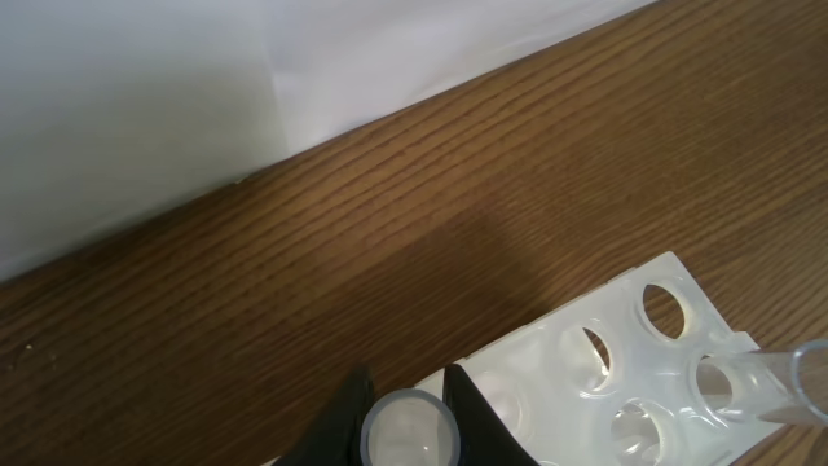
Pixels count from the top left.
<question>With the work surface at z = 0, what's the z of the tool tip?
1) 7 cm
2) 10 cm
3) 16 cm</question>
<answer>2</answer>
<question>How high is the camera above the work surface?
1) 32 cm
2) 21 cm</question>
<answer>2</answer>
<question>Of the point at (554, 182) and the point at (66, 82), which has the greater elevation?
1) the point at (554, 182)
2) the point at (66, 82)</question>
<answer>2</answer>
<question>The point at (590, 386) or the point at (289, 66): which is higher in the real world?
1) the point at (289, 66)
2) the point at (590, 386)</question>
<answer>2</answer>
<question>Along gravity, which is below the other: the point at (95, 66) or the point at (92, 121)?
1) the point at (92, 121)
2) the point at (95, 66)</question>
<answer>1</answer>
